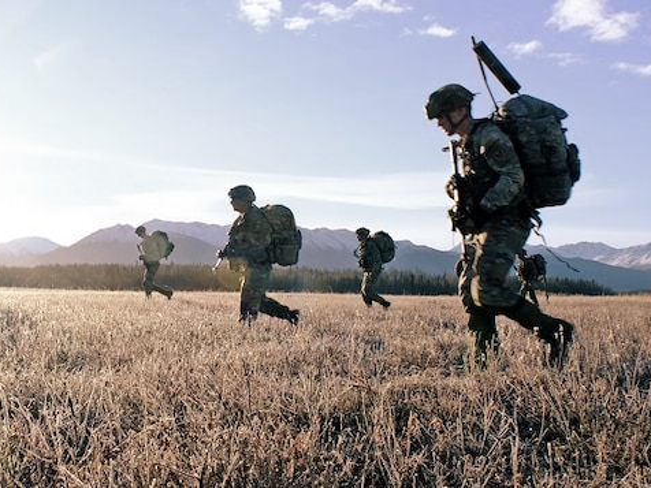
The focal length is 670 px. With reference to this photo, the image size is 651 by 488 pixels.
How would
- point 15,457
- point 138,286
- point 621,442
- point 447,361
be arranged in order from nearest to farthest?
point 15,457 < point 621,442 < point 447,361 < point 138,286

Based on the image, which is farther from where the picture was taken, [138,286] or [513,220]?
[138,286]

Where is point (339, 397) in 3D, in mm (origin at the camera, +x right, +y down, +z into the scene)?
(65, 842, 3765)

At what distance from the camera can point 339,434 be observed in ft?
10.5

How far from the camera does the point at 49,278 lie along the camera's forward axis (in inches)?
1735

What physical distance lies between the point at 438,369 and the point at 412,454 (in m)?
2.43

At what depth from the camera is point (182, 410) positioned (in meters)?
3.65

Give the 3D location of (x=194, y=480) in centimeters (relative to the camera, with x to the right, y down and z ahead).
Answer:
(-49, 88, 245)

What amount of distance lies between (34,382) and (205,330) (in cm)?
359

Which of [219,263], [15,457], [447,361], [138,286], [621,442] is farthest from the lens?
[138,286]

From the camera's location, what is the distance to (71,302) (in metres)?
13.8

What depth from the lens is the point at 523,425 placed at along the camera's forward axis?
12.7ft

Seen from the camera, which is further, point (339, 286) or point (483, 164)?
point (339, 286)

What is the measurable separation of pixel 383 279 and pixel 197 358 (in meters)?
46.8

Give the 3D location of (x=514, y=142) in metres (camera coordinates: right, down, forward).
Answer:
(1.41, -0.78, 5.52)

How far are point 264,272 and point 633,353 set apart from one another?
490 centimetres

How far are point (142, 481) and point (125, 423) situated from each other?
971mm

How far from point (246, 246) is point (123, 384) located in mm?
6204

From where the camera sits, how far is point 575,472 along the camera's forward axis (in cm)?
313

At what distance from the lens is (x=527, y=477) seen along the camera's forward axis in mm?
2964

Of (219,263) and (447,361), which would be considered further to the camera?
(219,263)

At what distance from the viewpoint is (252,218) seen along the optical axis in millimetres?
10280

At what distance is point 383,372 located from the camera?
5335 millimetres
